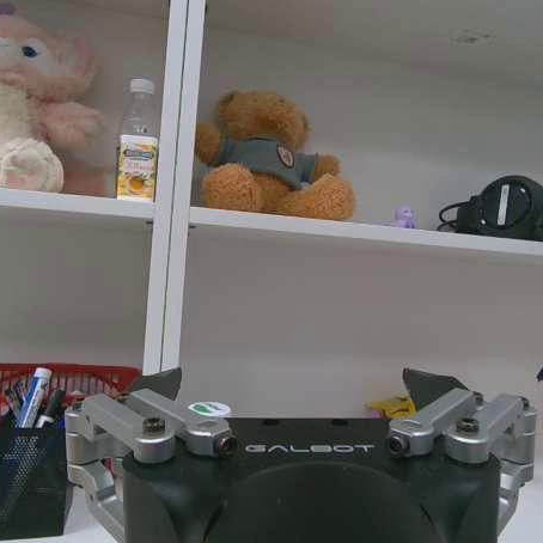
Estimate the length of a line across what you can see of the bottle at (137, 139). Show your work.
Actual span ≈ 4.3 cm
Edges: (119, 139), (157, 140)
Span in the image = √((157 - 119)² + (140 - 139)²) = 38 px
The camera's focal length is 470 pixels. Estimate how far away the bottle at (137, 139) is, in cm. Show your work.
Distance from the camera = focal length × actual span / span in the image = 470 × 4.3 / 38 = 53.2 cm
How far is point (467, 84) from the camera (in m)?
0.861
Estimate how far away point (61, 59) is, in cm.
63.3
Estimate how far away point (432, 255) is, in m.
0.791
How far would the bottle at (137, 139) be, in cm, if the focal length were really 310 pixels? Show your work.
Distance from the camera = focal length × actual span / span in the image = 310 × 4.3 / 38 = 35.1 cm
